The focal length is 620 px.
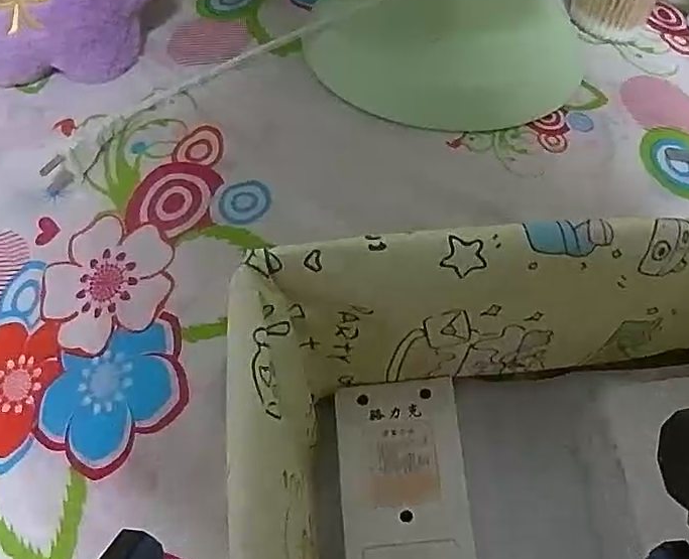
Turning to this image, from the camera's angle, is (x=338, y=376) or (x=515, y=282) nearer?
(x=515, y=282)

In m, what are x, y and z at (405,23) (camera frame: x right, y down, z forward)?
(0.033, -0.152, 0.343)

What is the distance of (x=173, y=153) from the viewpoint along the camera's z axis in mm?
327

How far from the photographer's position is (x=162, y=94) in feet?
1.156

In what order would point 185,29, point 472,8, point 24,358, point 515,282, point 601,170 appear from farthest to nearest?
point 185,29 → point 472,8 → point 601,170 → point 24,358 → point 515,282

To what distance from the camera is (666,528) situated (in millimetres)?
179

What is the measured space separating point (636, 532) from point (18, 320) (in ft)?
0.937

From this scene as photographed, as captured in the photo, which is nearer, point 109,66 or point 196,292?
point 196,292

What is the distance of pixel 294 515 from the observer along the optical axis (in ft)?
0.519

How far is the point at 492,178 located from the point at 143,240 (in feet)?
0.584

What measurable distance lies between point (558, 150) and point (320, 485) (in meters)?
0.221

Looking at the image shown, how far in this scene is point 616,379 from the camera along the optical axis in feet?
0.684

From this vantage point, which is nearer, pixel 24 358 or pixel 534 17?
pixel 24 358

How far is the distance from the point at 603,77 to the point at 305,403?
11.41 inches

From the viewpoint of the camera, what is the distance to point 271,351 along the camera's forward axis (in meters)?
0.169

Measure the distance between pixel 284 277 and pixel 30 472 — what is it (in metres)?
0.158

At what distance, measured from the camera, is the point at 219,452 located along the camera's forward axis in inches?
9.42

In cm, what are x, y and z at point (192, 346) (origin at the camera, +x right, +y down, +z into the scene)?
(-6.7, 2.8, 26.5)

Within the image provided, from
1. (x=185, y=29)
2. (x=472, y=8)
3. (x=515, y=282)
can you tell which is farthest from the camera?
(x=185, y=29)

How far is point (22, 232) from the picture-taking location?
0.304 metres

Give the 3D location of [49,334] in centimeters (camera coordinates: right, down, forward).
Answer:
(-14.1, 2.2, 27.1)

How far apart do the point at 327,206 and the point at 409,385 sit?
114mm

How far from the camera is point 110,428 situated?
0.246m
